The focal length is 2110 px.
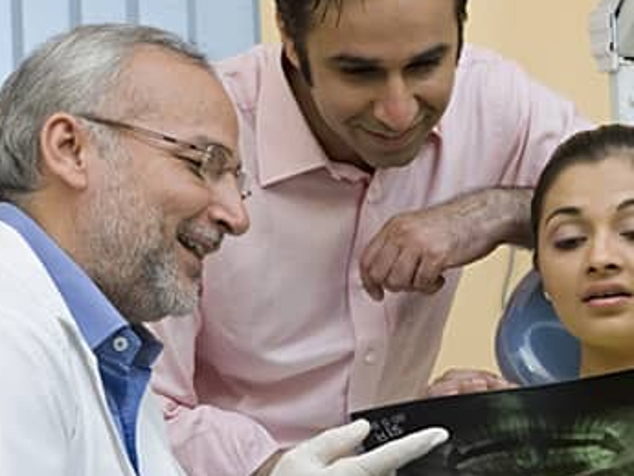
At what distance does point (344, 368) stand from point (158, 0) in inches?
57.0

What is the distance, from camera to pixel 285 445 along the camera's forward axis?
7.75ft

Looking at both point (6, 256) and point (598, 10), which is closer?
point (6, 256)

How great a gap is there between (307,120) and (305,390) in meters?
0.31

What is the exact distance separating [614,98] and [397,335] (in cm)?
53

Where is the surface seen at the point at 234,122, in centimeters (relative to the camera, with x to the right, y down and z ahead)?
(-7, -10, 187)

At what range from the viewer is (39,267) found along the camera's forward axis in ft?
5.57

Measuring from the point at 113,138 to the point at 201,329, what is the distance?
0.56 m

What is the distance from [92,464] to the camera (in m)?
1.63

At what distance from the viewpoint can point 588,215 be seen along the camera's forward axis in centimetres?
215

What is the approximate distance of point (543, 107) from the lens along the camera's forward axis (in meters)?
2.37

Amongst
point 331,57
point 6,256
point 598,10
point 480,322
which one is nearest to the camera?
point 6,256

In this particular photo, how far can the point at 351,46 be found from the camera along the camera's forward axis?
2040 millimetres

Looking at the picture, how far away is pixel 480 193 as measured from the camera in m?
2.25

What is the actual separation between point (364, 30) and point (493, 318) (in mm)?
1441

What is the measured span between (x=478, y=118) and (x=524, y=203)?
0.44ft

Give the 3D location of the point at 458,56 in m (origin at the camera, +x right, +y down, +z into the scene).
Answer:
(0.14, -0.19, 2.15)

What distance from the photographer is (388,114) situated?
204 centimetres

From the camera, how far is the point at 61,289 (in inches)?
68.3

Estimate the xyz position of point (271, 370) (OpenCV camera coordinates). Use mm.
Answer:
(-50, 146, 2328)

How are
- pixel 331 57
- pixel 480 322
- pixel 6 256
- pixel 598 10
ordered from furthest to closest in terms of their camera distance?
pixel 480 322 > pixel 598 10 > pixel 331 57 > pixel 6 256

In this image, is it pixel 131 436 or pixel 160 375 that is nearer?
pixel 131 436

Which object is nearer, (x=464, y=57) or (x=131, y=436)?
(x=131, y=436)
